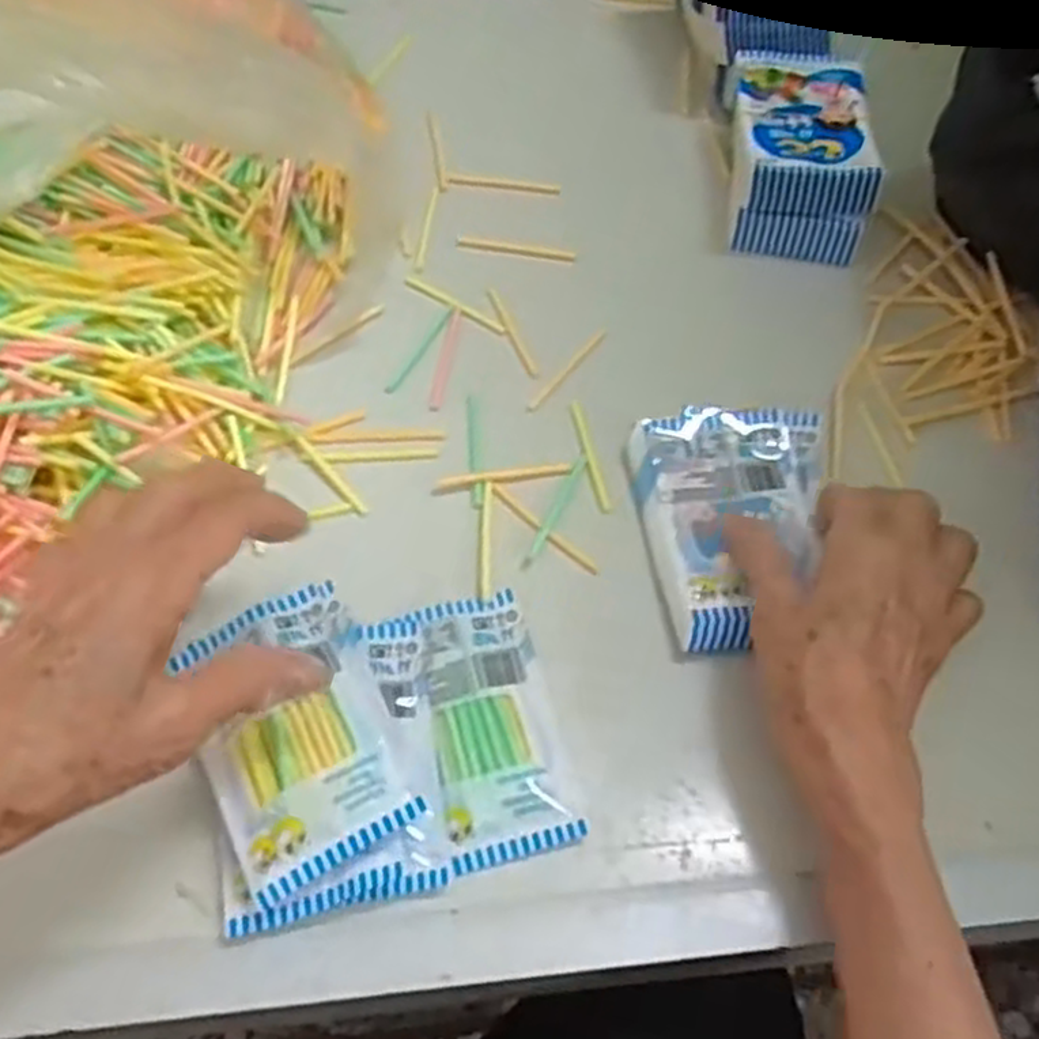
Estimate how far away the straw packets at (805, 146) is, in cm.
53.6
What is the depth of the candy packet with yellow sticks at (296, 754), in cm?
35.9
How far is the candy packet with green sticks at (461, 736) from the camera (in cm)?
37.9
